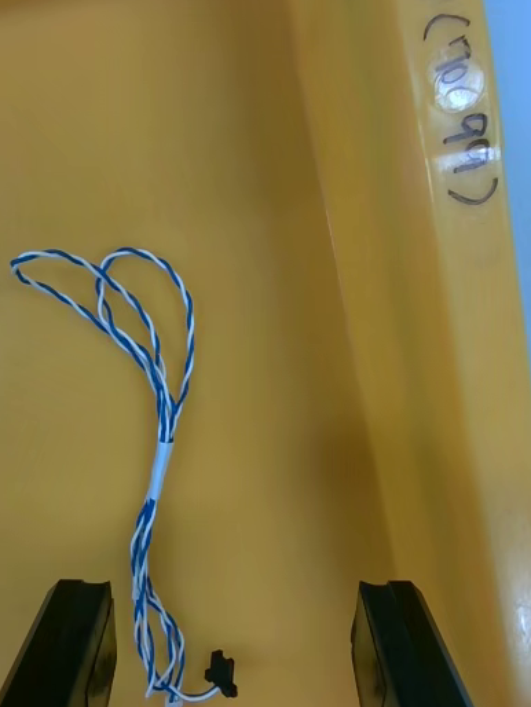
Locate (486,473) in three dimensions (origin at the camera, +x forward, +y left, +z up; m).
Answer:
(0.119, -0.047, -0.026)

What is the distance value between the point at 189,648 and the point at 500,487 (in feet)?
0.41

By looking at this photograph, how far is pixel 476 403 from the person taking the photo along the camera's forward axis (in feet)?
0.38

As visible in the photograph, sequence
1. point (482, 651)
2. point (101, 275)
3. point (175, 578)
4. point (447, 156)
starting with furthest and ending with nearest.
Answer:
point (175, 578) → point (101, 275) → point (482, 651) → point (447, 156)

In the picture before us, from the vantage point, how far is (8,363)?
163mm

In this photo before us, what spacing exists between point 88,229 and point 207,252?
0.119 ft

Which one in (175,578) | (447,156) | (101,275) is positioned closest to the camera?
(447,156)

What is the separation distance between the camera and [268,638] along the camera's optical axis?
0.620 ft

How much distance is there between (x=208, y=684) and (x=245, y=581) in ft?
0.13

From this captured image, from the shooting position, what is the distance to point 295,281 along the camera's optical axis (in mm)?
170

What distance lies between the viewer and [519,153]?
177 millimetres

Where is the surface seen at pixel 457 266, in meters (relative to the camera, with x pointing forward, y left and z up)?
(0.111, -0.039, 0.018)

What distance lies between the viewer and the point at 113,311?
16.4cm

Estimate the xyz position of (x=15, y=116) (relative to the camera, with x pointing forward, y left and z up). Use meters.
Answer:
(0.152, 0.073, 0.069)

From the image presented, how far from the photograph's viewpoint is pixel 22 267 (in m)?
0.16

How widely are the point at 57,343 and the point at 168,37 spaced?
9.7cm

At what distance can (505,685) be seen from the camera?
12.9 cm

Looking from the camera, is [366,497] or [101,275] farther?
[366,497]

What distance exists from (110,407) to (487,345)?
0.11 m

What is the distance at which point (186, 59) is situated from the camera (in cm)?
15.5

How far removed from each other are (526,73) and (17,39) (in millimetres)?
157

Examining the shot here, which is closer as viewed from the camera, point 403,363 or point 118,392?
point 403,363

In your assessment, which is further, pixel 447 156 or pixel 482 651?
pixel 482 651
